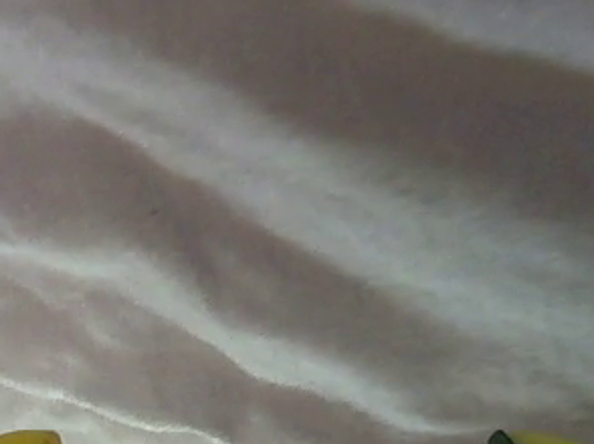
Between the point at 136,150 and the point at 388,67, the greater distance from the camera belongs to the point at 136,150.
Between the point at 394,428 and the point at 259,59, the one lying at greater depth is the point at 394,428.
The actual distance between the point at 394,428 and the point at 374,17 is close to 6.6 cm.
Relative to the camera, the point at 134,51 sits at a depth of 10.7 cm.
The estimated depth of the point at 285,152 from the camera is 10.5 cm.
